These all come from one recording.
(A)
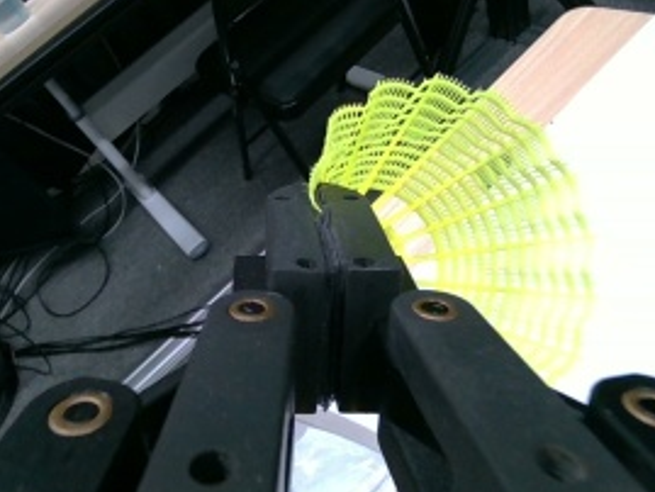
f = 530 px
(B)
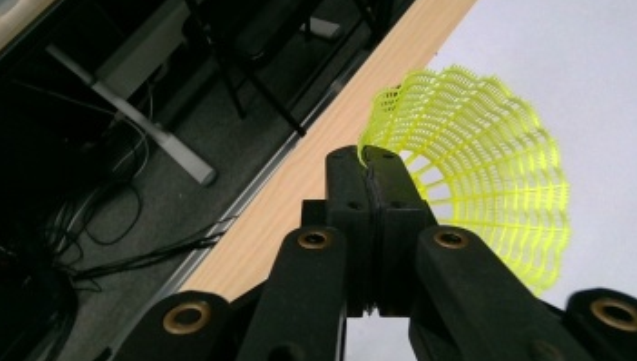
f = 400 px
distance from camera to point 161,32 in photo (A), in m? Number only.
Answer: 1.61
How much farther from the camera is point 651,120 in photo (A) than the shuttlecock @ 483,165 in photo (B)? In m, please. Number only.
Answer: 0.31
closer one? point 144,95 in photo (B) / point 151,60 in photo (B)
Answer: point 151,60 in photo (B)
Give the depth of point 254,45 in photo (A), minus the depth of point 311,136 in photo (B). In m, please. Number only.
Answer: 0.73
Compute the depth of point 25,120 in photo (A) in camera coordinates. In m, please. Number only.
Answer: 1.52
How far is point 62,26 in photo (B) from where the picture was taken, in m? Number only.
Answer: 0.80
